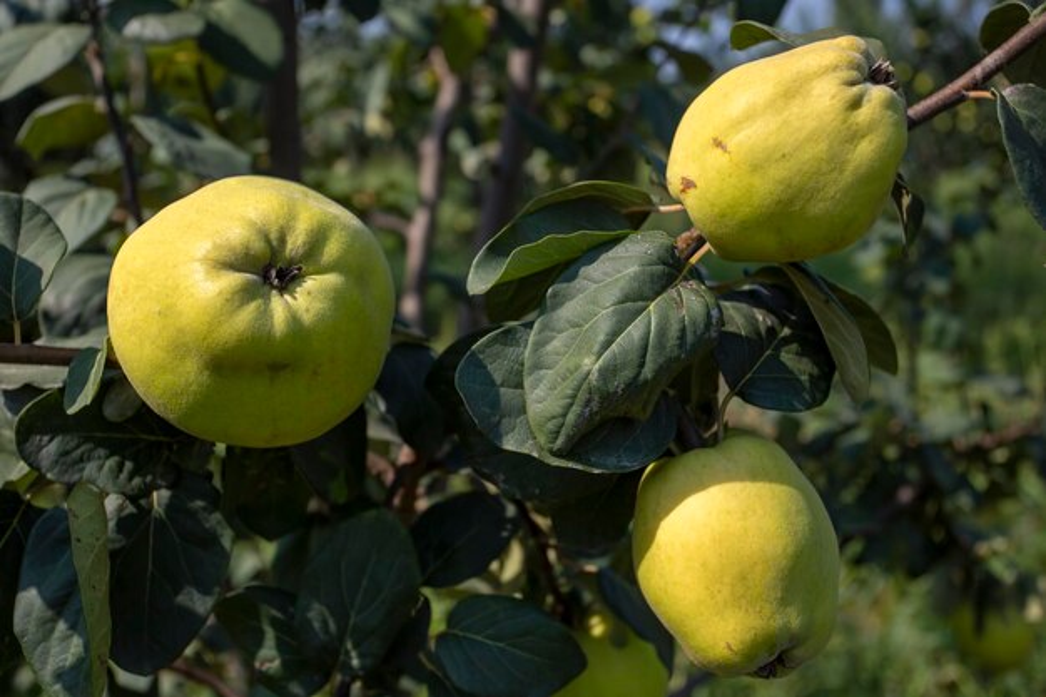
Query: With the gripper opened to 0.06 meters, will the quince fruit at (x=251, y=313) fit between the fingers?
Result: No.
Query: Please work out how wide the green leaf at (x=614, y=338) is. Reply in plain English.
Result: Around 0.046 meters, I'd say.
